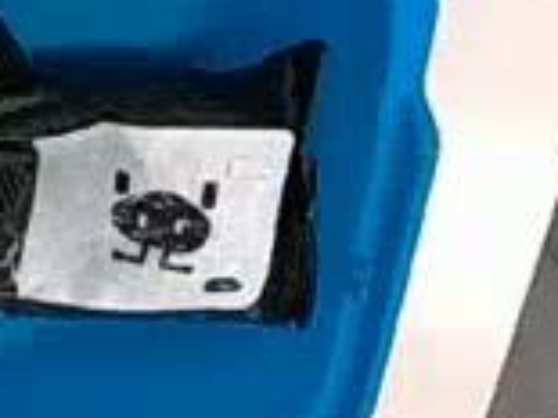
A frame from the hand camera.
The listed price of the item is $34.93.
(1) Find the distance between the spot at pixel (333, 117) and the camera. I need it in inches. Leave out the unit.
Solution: 8.1
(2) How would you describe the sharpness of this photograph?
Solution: The photograph is rather blurry and low in resolution, with fine details lost.
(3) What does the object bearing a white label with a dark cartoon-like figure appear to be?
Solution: It appears to be a black packet or pouch.
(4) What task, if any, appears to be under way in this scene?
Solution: No action is clearly visible, so the task cannot be determined with certainty.
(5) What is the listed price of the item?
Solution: $34.93
